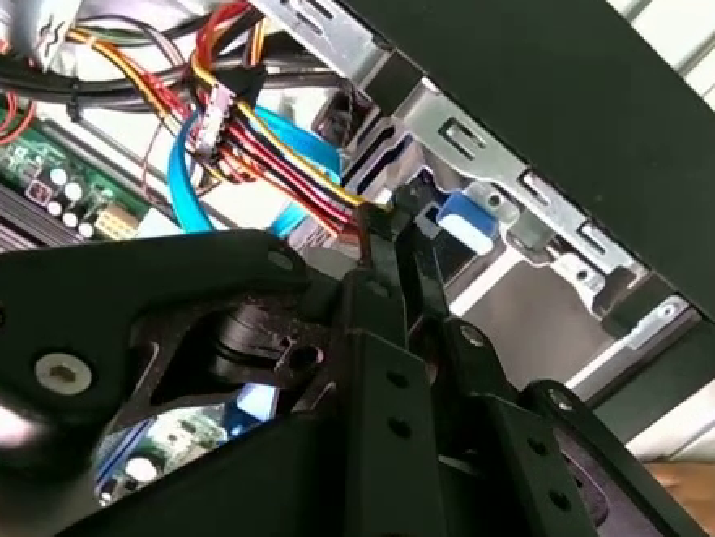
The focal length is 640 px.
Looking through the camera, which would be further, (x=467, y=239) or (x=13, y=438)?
(x=467, y=239)

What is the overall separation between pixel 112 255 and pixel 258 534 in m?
0.046

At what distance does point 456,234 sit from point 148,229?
20.6 centimetres

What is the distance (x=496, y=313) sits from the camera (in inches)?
11.84

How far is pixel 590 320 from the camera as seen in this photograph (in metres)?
0.225

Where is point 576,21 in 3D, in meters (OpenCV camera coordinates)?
(0.048, -0.054, 0.142)

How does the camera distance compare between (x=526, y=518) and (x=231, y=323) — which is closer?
(x=526, y=518)

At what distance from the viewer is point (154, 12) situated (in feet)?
0.983

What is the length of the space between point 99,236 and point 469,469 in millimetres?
283

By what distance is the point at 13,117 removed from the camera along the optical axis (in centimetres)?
29.9

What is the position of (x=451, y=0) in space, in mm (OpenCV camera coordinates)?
(20, -57, 140)

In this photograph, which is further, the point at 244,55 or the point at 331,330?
the point at 244,55

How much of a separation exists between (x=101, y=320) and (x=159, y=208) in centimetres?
26.9

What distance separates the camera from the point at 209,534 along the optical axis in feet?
0.213

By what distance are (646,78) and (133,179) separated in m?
0.258

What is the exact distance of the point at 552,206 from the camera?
0.545ft

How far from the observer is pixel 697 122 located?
152 millimetres

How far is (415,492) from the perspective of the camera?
7.3 centimetres

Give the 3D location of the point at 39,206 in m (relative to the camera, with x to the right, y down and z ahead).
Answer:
(-0.162, -0.031, 0.323)

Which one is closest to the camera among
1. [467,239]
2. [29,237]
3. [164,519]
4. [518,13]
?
[164,519]

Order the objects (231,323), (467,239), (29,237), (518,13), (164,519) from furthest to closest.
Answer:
1. (29,237)
2. (467,239)
3. (518,13)
4. (231,323)
5. (164,519)

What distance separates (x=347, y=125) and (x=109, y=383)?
0.227 m

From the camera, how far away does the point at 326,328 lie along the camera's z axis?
11.4 centimetres
